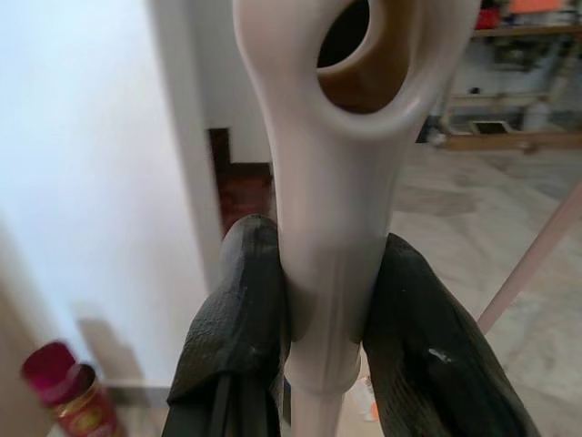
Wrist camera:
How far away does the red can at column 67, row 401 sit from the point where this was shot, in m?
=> 0.755 m.
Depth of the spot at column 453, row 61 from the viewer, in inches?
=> 2.4 in.
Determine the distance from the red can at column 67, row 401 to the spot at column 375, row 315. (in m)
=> 0.909 m.
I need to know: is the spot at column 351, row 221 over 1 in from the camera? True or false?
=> True.
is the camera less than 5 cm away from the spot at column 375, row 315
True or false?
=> False.
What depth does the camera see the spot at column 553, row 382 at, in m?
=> 0.939 m.
